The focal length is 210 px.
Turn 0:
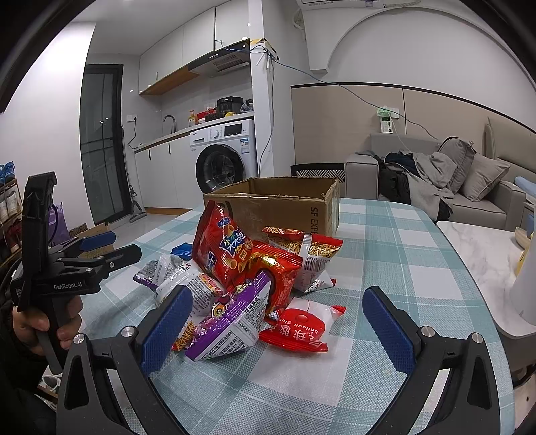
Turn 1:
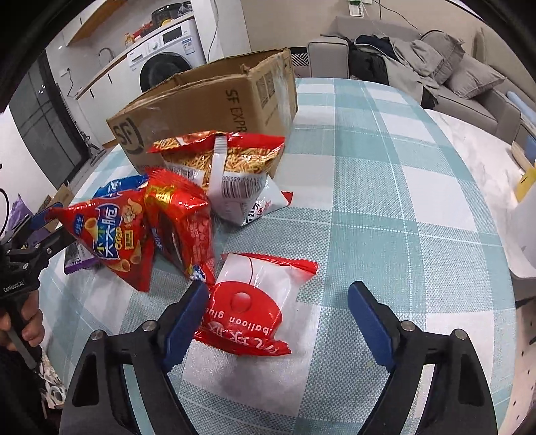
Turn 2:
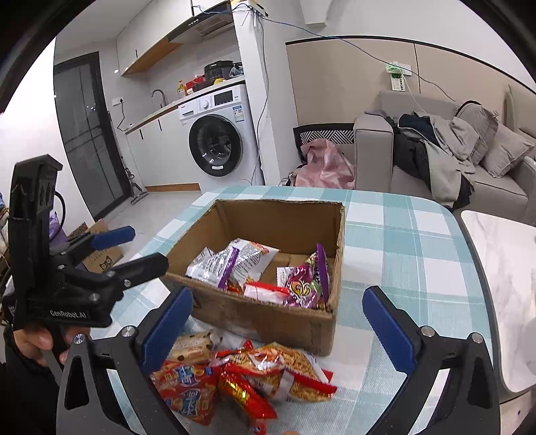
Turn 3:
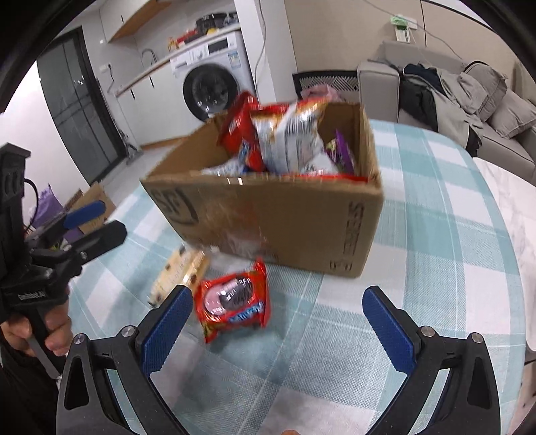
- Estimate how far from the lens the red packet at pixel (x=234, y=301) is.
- ~0.182 metres
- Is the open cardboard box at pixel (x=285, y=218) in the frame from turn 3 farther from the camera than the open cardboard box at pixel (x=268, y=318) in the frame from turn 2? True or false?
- false
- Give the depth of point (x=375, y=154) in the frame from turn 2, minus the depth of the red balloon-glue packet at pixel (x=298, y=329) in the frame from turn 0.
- 0.886 metres
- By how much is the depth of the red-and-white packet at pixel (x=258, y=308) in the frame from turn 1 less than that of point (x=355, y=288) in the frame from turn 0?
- 0.169 metres
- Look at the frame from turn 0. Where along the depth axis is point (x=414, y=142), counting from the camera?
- ~1.598 metres
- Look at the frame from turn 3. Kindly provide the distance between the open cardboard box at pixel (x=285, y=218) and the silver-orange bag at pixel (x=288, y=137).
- ~0.081 metres
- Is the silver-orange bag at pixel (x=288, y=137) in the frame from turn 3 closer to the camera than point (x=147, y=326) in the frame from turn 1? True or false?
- false
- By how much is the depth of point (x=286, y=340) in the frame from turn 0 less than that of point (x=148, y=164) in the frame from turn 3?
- 1.868 metres
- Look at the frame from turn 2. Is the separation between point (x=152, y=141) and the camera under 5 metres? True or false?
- true
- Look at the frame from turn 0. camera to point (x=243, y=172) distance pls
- ~1.839 metres
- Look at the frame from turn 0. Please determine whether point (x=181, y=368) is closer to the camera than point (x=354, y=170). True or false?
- true
